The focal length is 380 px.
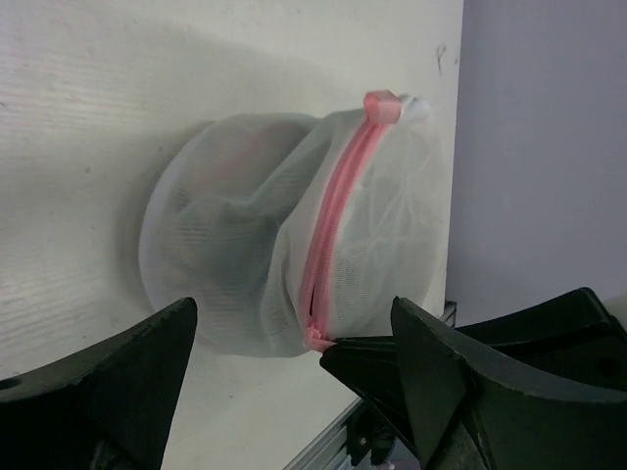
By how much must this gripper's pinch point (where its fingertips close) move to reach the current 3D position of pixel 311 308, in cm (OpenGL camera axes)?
(0.4, -0.7, -2.4)

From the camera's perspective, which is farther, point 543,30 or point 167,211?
point 543,30

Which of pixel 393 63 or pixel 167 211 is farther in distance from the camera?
pixel 393 63

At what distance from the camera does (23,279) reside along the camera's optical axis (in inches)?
7.20

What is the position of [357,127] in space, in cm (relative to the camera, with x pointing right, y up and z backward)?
(1.6, 4.8, -16.6)

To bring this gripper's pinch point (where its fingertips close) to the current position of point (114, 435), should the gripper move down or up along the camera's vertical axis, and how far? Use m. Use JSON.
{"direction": "down", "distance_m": 0.019}

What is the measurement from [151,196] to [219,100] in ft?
0.28

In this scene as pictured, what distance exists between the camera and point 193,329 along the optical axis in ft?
0.47

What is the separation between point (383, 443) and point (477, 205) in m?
0.44

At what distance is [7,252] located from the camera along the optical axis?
0.18 metres

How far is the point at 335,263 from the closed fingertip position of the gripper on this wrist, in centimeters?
2.8

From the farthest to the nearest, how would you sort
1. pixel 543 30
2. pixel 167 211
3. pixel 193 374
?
pixel 543 30
pixel 193 374
pixel 167 211

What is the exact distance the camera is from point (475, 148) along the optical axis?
68.7 centimetres

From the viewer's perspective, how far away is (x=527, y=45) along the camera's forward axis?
0.61m

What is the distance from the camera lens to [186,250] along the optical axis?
20.2 centimetres

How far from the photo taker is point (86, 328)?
0.689 ft

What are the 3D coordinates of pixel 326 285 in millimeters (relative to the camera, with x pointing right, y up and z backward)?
(3, -21, -166)

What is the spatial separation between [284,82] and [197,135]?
0.10 m

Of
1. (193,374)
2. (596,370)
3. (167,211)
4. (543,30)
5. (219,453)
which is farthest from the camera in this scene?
(543,30)

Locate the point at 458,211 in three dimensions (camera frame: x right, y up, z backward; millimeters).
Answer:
(264, 50, -727)

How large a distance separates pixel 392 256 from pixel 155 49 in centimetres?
18.1

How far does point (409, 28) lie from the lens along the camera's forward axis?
1.553ft

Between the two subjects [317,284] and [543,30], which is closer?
[317,284]

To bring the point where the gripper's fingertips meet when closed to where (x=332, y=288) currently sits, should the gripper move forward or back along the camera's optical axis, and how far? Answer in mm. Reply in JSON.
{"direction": "forward", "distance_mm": 22}

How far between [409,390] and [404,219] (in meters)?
0.10

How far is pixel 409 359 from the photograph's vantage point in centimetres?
12.0

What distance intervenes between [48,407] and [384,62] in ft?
1.48
